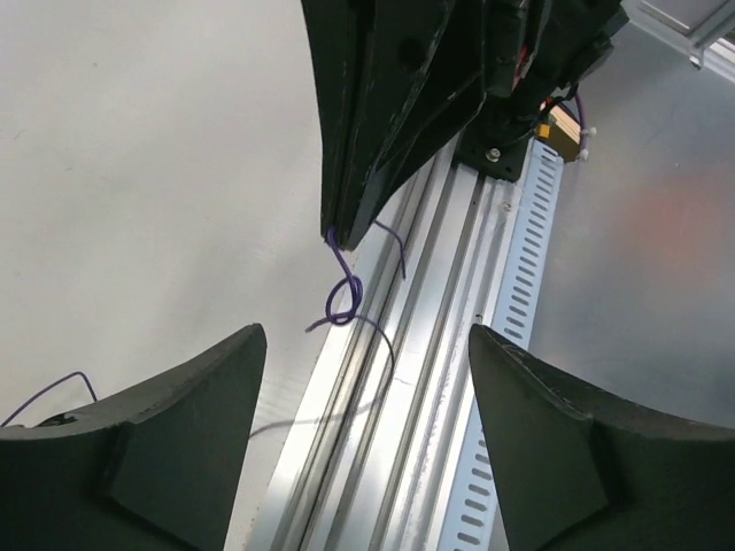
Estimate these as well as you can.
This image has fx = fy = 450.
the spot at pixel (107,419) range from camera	72 millimeters
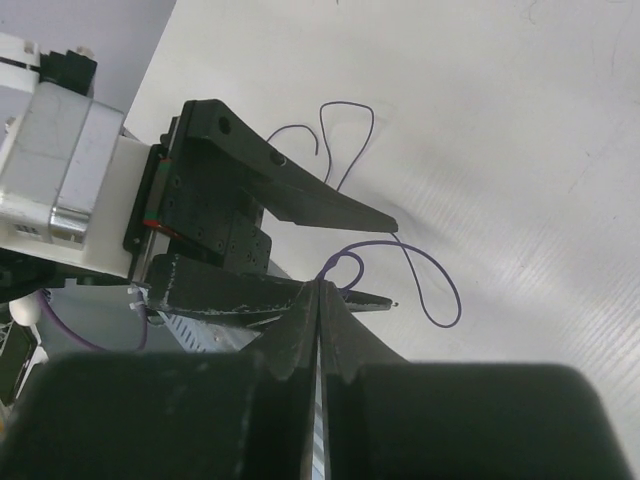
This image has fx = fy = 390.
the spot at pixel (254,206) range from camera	220 millimeters
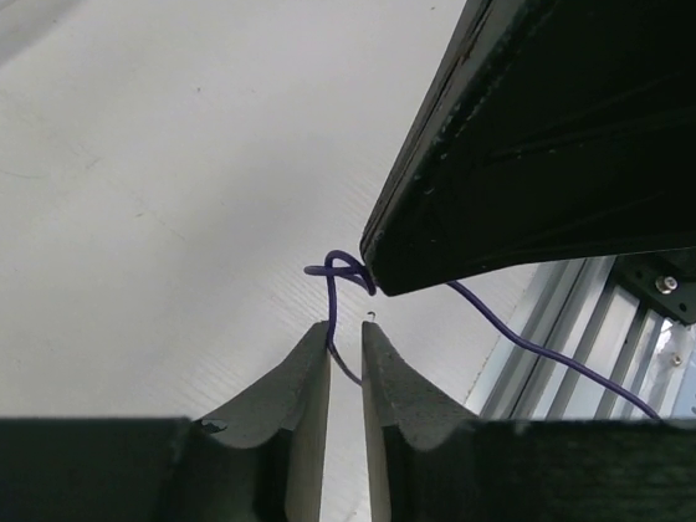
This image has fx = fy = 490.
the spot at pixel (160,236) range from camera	284 millimeters
